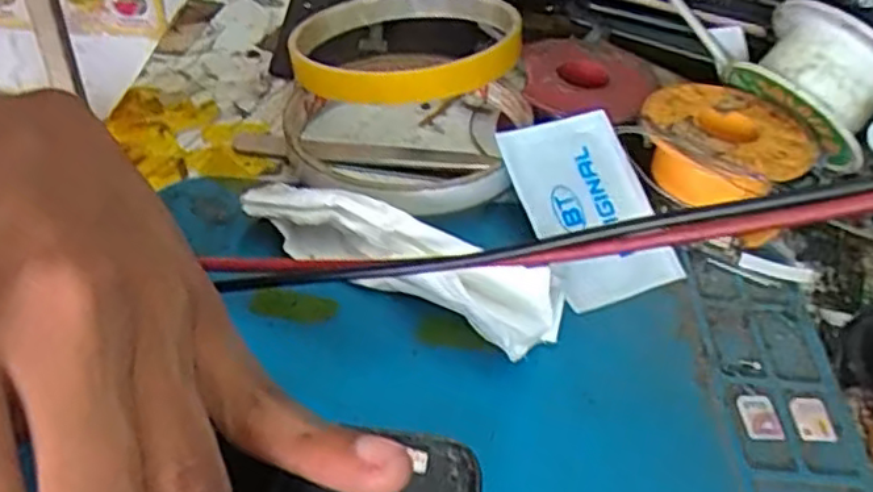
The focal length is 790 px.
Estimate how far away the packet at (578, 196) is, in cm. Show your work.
Opposite edges: (549, 121), (631, 297)
Real size ~ 5.9 cm
Size in pixels = sqrt((631 - 549)**2 + (297 - 121)**2) = 194 px
Distance from the camera = focal length * real size / size in pixels = 790 * 5.9 / 194 = 24.0 cm
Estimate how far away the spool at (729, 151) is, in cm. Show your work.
Opposite edges: (653, 144), (816, 144)
Real size ~ 5.3 cm
Size in pixels = 816 - 653 = 163 px
Distance from the camera = focal length * real size / size in pixels = 790 * 5.3 / 163 = 25.7 cm
